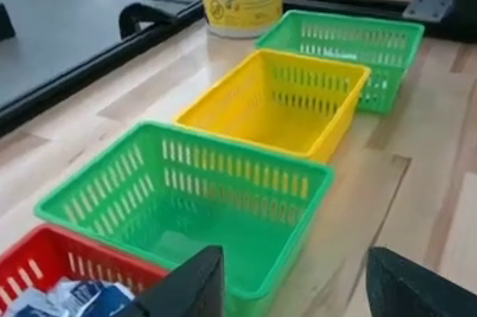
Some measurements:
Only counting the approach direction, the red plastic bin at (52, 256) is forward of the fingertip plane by 0.130 metres.
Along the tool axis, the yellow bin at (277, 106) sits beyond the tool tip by 0.349 metres.
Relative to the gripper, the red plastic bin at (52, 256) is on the left.
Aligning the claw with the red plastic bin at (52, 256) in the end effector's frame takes 0.127 metres to the left and 0.069 metres down.
